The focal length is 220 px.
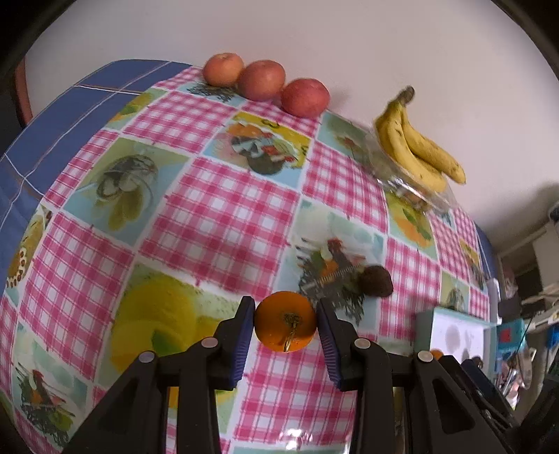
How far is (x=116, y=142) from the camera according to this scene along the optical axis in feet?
0.582

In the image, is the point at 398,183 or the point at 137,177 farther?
the point at 398,183

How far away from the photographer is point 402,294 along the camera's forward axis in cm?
22.7

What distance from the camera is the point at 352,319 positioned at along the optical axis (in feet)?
0.631

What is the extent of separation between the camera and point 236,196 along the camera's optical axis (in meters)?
0.202

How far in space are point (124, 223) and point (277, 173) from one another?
0.166 meters

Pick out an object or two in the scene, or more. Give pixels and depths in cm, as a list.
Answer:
- small round orange tangerine (285,322): 9.9 cm
- pink checked tablecloth (224,209): 19.3 cm

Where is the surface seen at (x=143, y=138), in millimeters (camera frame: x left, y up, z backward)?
(166, 127, -191)

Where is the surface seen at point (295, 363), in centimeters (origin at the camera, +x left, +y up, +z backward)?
(-1.0, -9.7, -15.9)

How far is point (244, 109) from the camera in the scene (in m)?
0.267

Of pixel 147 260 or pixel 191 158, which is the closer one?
pixel 147 260

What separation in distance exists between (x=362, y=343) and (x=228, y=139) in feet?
0.797

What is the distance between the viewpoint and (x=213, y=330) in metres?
0.150

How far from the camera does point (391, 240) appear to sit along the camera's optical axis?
246 mm

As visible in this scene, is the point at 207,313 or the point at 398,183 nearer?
the point at 207,313

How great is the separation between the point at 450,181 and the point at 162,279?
1.882ft

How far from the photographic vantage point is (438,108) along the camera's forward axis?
10.40 inches

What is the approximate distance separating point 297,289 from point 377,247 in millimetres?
115
